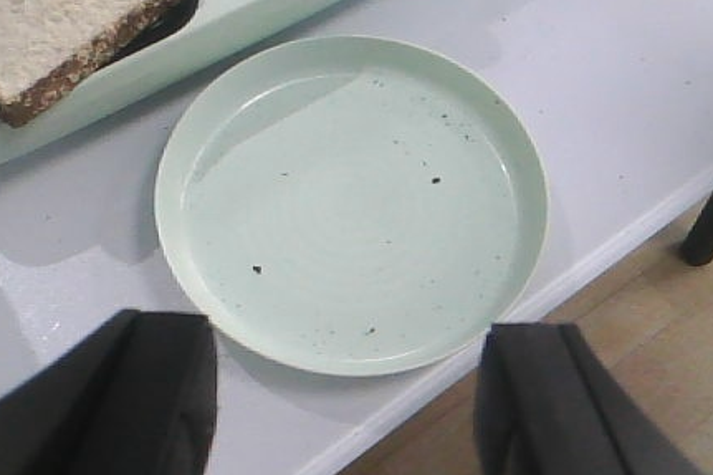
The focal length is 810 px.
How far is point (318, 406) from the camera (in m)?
0.352
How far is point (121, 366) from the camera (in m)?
0.100
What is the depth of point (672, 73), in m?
0.451
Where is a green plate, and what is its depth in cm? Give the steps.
Location: (349, 202)
Opposite edges: (156, 206), (546, 206)
Size in the image = 546 - 156 = 390 px
Physical size ~ 18.4 cm
Distance from the camera = focal length * physical size / size in the image = 810 * 18.4 / 390 = 38.2 cm
